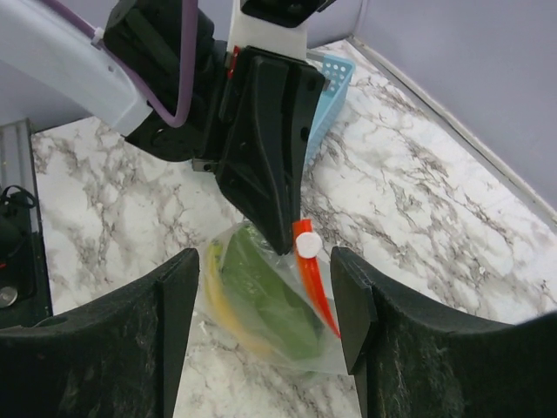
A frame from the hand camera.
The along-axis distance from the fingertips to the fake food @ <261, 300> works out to 0.03 m.
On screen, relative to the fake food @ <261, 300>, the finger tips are higher.
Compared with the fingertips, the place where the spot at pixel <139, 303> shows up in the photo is lower.
